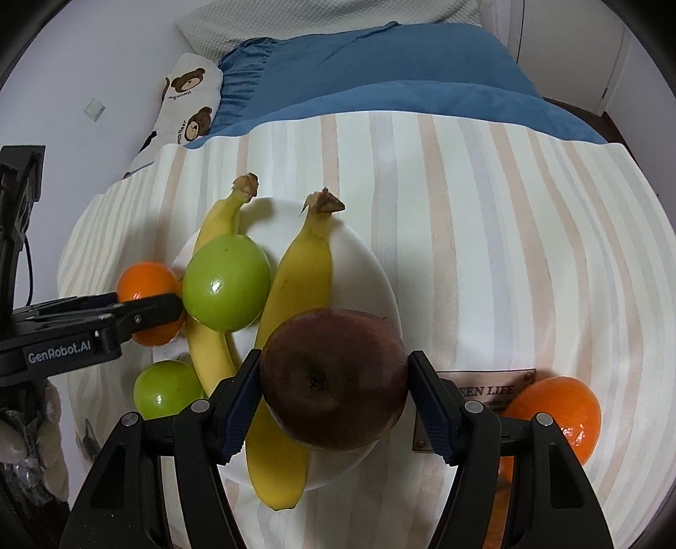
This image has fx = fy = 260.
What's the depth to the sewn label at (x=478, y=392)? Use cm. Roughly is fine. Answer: 10 cm
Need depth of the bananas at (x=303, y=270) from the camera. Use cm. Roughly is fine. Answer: 13 cm
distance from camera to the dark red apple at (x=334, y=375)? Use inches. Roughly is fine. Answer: 3 in
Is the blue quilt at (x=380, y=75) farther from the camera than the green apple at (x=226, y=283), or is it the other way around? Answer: The blue quilt
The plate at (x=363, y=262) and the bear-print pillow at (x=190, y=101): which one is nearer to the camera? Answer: The plate
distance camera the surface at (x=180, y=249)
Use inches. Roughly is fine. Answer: 7 in
